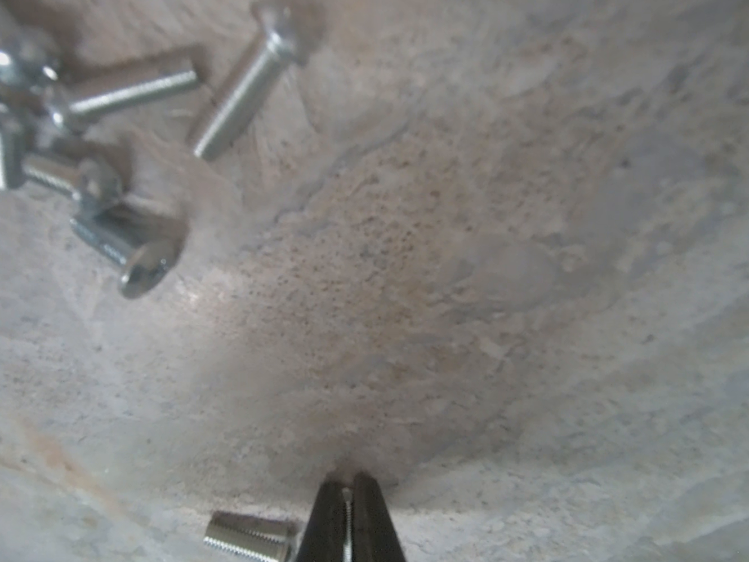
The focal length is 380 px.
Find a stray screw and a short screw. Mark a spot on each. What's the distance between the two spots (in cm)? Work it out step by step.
Stray screw: pixel (87, 179), depth ≈ 6.1 cm
Short screw: pixel (143, 83), depth ≈ 5.8 cm
Gap in the image plane ≈ 1.7 cm
Depth gap = 6.1 - 5.8 = 0.3 cm
Straight-line distance = √(gap in the image plane² + depth gap²) = √(1.7² + 0.3²) = 1.7 cm
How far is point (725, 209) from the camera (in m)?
0.068
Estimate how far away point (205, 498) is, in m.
0.097
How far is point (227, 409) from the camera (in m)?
0.086
